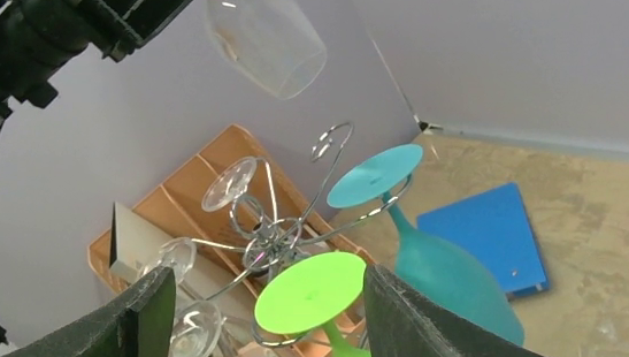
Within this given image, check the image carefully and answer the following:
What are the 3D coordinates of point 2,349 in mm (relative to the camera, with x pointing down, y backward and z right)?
(185, -503, -340)

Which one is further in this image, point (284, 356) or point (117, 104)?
point (117, 104)

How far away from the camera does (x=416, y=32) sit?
0.894m

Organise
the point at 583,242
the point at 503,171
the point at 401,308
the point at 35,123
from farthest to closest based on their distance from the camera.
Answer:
the point at 503,171, the point at 35,123, the point at 583,242, the point at 401,308

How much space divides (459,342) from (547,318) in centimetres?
56.9

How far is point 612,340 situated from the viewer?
1.731 ft

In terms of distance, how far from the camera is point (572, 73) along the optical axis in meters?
0.714

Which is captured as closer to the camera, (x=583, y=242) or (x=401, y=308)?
(x=401, y=308)

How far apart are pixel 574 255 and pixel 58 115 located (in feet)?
2.475

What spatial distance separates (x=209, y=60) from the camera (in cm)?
85.7

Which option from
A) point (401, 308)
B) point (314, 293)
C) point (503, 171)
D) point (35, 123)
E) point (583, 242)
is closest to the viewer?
point (401, 308)

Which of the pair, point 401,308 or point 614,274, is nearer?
point 401,308

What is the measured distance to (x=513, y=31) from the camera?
742mm

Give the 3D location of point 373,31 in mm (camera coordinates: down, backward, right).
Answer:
(-276, -984, 108)

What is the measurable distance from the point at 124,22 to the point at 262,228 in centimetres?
18.1

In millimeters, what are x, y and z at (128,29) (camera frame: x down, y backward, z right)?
(-105, -353, -132)

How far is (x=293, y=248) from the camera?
0.393m

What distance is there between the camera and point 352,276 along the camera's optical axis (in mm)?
296

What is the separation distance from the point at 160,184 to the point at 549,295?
59.1 cm

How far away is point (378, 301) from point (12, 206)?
78.8cm

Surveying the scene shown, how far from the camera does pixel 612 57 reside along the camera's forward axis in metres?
0.655

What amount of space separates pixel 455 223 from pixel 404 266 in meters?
0.437

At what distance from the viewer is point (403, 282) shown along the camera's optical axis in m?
0.125
